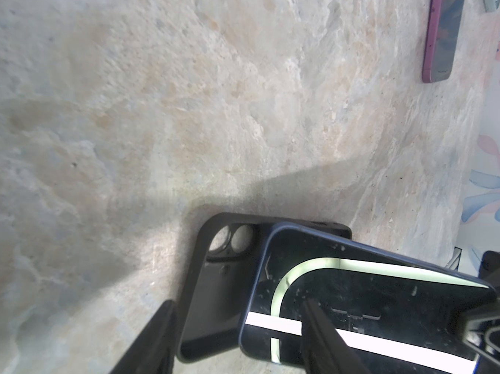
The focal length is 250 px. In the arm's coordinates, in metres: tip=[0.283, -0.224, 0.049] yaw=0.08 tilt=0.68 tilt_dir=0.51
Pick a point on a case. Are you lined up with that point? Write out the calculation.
Case: at (217, 289)
Spot straight below the gripper: (194, 271)
Gap right in the picture ≈ 0.015 m
Gap up in the picture ≈ -0.017 m
Picture right, in the arm's axes = (cos(yaw), sin(yaw)) = (cos(0.08), sin(0.08)) = (0.997, 0.080)
Picture up, in the arm's axes = (-sin(yaw), cos(yaw)) = (-0.080, 0.997)
Move = gap right · picture right + gap up · picture up = 0.015 · (0.997, 0.080) + (-0.017) · (-0.080, 0.997) = (0.016, -0.016) m
Target = tip + move = (0.283, -0.224) + (0.016, -0.016) = (0.299, -0.240) m
Length of the move = √(0.016² + (-0.016)²) = 0.023 m
Lined up (within 0.02 m)? 0.023 ≥ 0.02, so no
